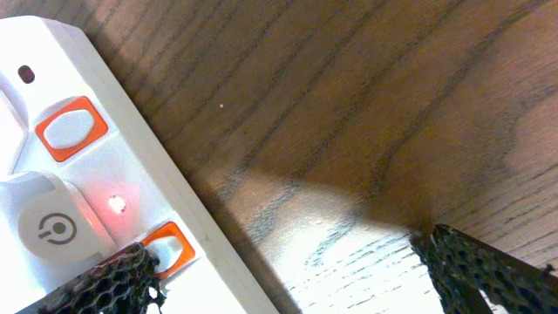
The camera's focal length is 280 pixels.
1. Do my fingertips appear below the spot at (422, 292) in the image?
no
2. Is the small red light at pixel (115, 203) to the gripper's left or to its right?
left
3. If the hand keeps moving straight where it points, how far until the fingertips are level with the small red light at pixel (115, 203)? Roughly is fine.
~1 cm
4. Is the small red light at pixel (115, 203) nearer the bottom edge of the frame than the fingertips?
no
